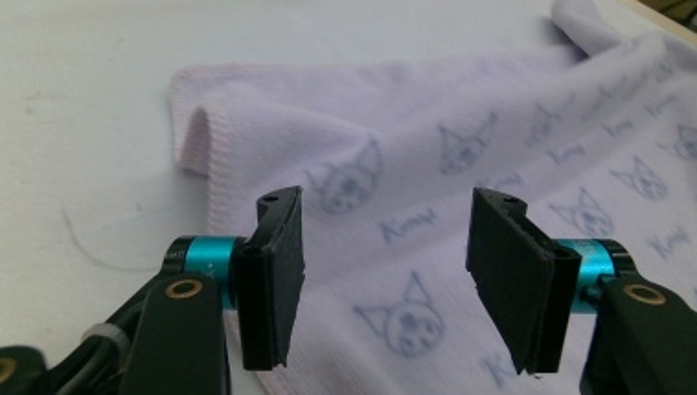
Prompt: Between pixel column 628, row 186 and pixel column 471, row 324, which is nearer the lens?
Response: pixel column 471, row 324

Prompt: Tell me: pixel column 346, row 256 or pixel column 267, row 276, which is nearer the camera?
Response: pixel column 267, row 276

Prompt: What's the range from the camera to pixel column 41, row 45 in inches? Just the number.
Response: 7.6

